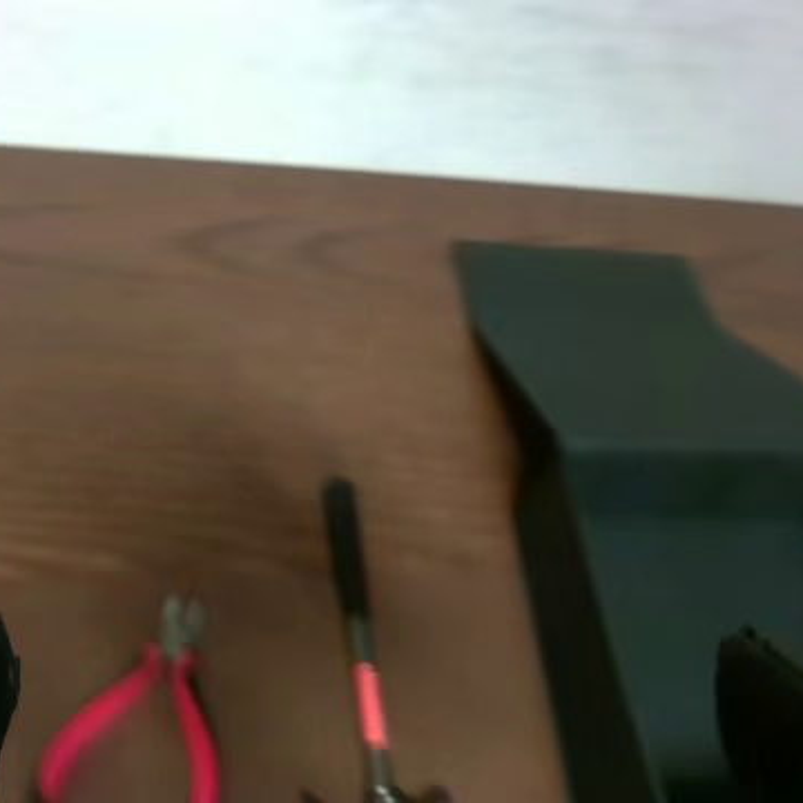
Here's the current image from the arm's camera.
Input: need to line the fingers up with the red pliers, which way, left or right? Return JSON.
Output: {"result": "left"}
Input: distance from camera to the red pliers, in cm? Return JSON.
Output: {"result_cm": 34.6}
